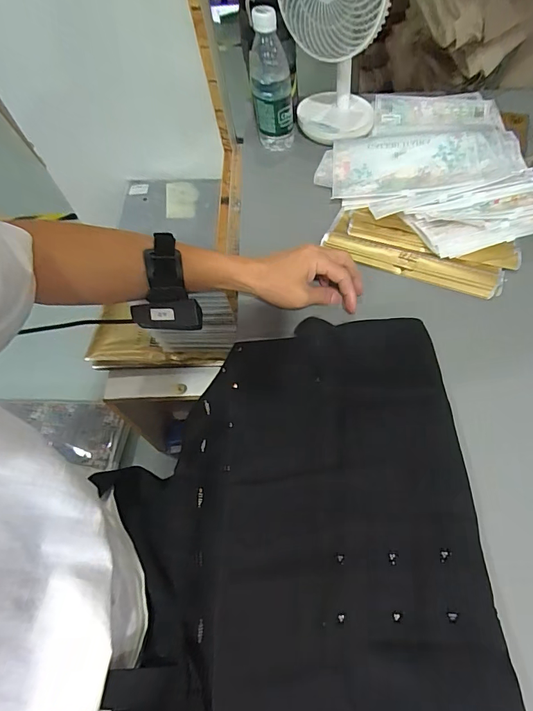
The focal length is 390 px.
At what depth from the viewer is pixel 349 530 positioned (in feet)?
1.137

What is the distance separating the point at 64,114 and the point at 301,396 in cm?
85.8

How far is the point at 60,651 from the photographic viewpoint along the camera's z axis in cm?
32.5

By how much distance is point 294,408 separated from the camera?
0.436 m

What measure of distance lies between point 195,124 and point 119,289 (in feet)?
1.426

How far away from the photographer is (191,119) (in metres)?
0.739

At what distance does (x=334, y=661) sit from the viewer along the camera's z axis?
0.294 metres

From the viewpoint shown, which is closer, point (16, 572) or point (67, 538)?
point (16, 572)

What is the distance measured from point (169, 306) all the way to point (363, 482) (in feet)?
0.921

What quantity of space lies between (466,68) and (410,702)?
0.934m

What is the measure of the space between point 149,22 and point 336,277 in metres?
0.499

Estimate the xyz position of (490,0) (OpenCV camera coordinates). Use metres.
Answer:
(0.350, -0.536, 0.580)

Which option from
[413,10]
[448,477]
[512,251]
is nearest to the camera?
[448,477]

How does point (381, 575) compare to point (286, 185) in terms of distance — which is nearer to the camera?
point (381, 575)

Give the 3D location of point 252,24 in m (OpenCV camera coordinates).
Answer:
(-0.006, -0.439, 0.574)

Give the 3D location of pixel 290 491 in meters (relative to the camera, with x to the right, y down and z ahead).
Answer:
(0.029, 0.139, 0.376)

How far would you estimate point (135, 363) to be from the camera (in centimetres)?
92.4

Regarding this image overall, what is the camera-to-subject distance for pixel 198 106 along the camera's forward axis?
0.699 meters

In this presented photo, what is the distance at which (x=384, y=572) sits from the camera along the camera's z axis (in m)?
0.321

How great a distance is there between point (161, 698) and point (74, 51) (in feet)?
3.247

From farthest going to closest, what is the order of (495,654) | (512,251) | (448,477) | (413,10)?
1. (413,10)
2. (512,251)
3. (448,477)
4. (495,654)

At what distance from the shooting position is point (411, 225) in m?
0.538

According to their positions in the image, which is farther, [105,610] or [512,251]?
[512,251]
